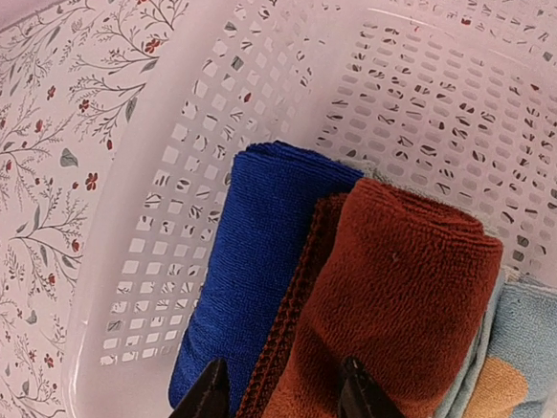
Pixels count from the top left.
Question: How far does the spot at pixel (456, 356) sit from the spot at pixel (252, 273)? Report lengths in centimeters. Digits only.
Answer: 8.7

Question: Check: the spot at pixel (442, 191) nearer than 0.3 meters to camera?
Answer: Yes

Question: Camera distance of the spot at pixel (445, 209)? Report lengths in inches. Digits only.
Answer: 3.7

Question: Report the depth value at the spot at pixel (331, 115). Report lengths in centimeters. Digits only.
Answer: 20.6

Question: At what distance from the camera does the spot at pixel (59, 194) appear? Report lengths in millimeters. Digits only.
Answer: 266

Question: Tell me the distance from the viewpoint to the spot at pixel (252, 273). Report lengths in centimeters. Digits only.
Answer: 13.6

